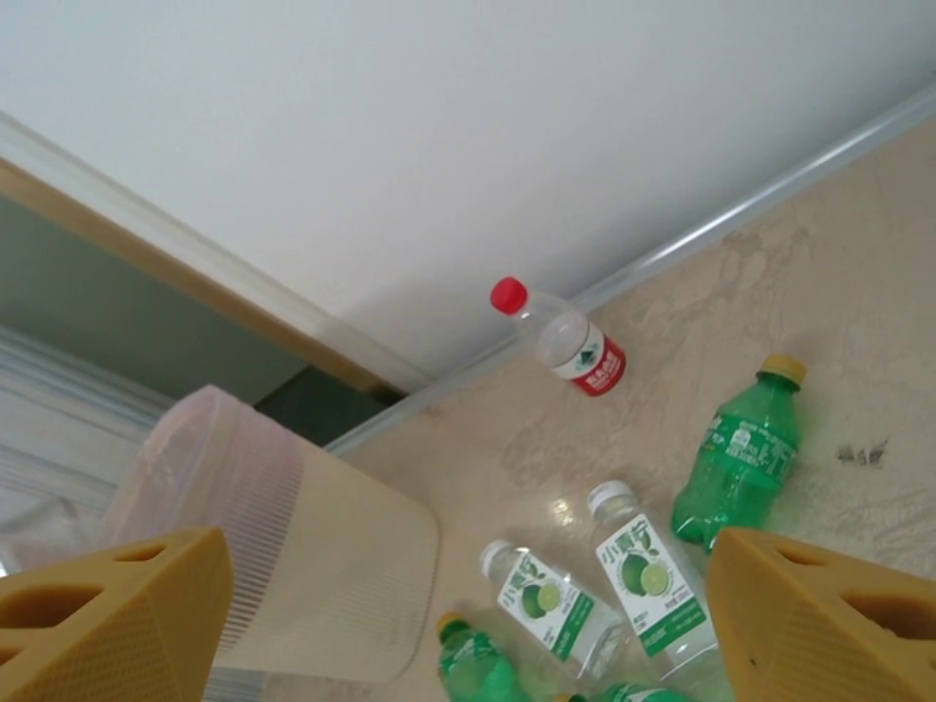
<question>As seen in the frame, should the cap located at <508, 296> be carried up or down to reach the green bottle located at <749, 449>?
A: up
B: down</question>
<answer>B</answer>
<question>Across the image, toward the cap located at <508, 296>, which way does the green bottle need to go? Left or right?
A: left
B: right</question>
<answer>A</answer>
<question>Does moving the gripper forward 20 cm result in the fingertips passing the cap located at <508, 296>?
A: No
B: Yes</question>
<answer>A</answer>
